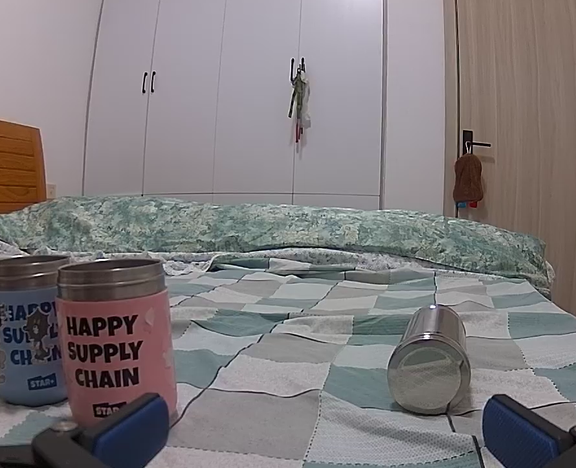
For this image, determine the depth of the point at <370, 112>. 230.8 centimeters.
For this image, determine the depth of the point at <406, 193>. 227.9 centimeters.
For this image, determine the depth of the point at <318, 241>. 115.0 centimeters.
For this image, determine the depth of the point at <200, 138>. 251.8 centimeters.
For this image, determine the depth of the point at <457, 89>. 220.5 centimeters.
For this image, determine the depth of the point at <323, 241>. 114.6 centimeters.
